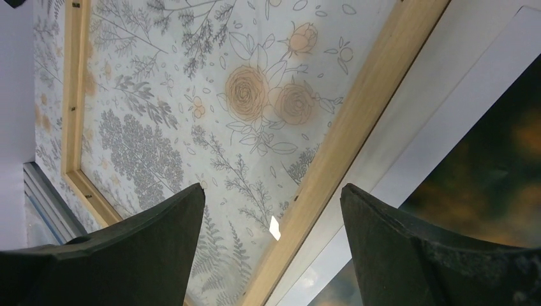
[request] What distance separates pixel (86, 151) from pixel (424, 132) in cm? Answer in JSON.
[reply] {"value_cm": 40}
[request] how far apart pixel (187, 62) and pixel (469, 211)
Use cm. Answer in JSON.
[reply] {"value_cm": 22}
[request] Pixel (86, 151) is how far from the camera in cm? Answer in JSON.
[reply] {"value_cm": 37}
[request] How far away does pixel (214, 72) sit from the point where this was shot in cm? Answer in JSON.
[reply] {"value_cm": 21}
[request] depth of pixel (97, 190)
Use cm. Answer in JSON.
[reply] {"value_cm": 37}
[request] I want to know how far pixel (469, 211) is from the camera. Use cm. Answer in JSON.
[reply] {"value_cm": 14}
